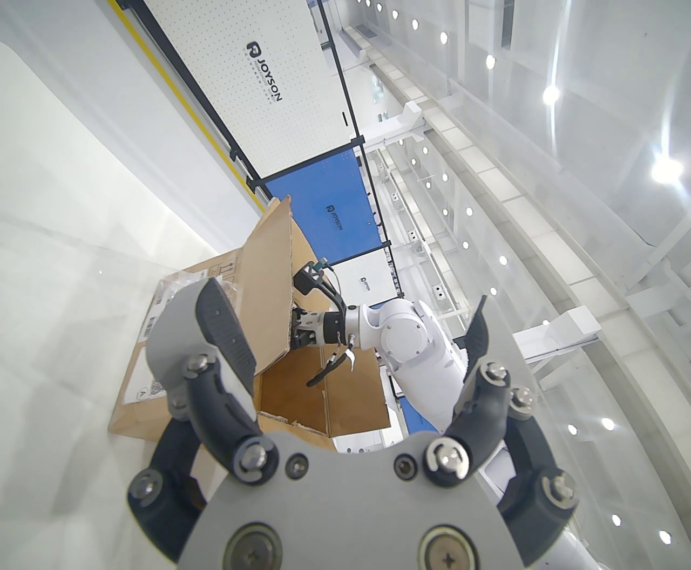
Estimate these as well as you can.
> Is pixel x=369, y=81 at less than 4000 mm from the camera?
No
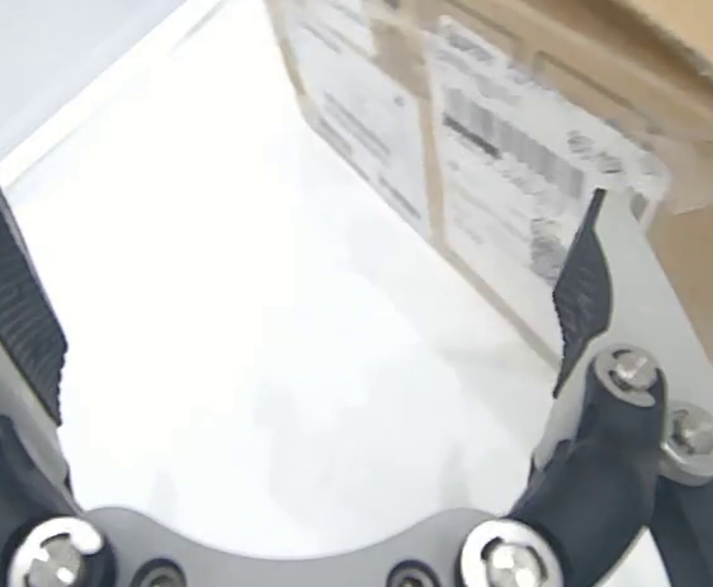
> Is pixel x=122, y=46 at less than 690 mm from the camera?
No
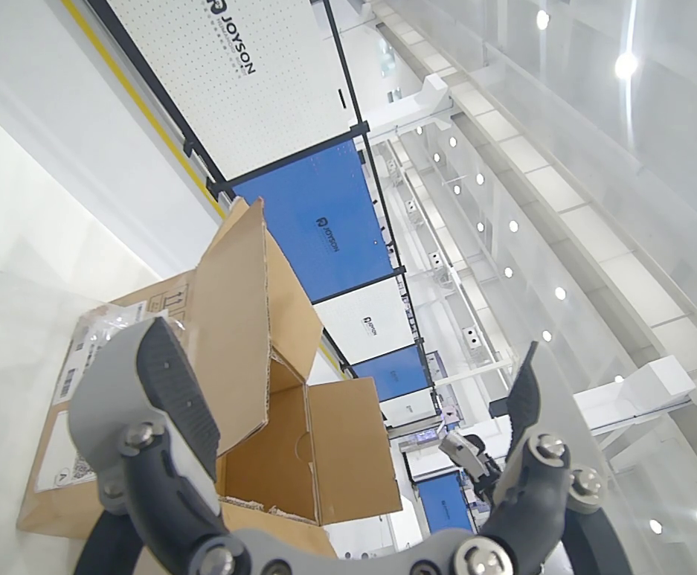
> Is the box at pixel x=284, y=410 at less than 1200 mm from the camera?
Yes
